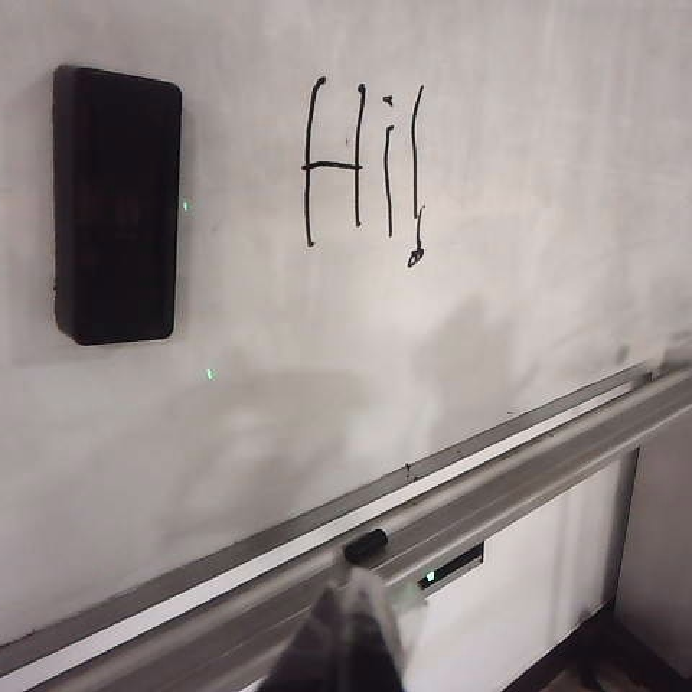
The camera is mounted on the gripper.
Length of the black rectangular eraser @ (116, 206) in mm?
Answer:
125
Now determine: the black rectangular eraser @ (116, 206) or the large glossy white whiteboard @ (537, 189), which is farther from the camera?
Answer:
large glossy white whiteboard
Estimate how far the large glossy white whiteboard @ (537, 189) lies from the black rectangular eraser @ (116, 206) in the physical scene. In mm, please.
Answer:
349
